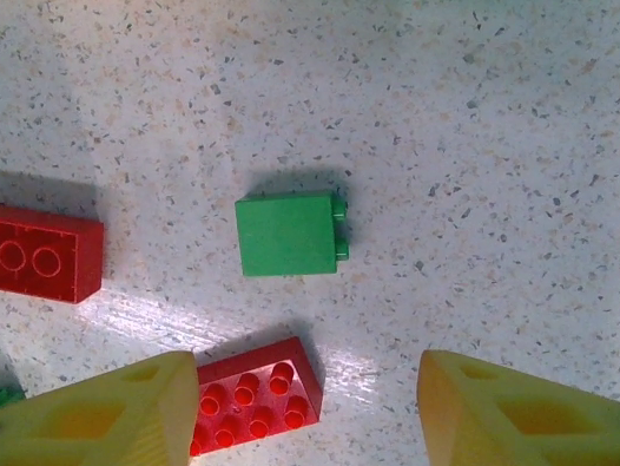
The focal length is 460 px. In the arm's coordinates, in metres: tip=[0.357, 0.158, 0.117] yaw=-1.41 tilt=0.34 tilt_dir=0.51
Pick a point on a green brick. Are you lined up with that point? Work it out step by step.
Green brick: at (287, 230)
Going straight down, the gripper lands at: (333, 258)
Gap right in the image: about -0.018 m
Gap up in the image: about 0.011 m
Image right, in the arm's axes = (cos(yaw), sin(yaw)) = (cos(-1.41), sin(-1.41)) = (0.160, -0.987)
Image up, in the arm's axes = (-sin(yaw), cos(yaw)) = (0.987, 0.160)
Move = gap right * image right + gap up * image up = -0.018 * (0.160, -0.987) + 0.011 * (0.987, 0.160) = (0.008, 0.020) m
New position = tip + move = (0.357, 0.158) + (0.008, 0.020) = (0.365, 0.178) m
Distance to move = sqrt(0.008^2 + 0.020^2) = 0.022 m
Lined up (within 0.02 m)? 0.022 >= 0.02, so no
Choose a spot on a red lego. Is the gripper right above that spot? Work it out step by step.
Red lego: at (17, 250)
Going straight down, the gripper lands at: (333, 258)
Gap right in the image: about -0.134 m
Gap up in the image: about 0.002 m
Image right, in the arm's axes = (cos(yaw), sin(yaw)) = (cos(-1.41), sin(-1.41)) = (0.160, -0.987)
Image up, in the arm's axes = (-sin(yaw), cos(yaw)) = (0.987, 0.160)
Move = gap right * image right + gap up * image up = -0.134 * (0.160, -0.987) + 0.002 * (0.987, 0.160) = (-0.019, 0.133) m
New position = tip + move = (0.357, 0.158) + (-0.019, 0.133) = (0.338, 0.291) m
Distance to move = sqrt((-0.019)^2 + 0.133^2) = 0.134 m
Lined up (within 0.02 m)? 0.134 >= 0.02, so no
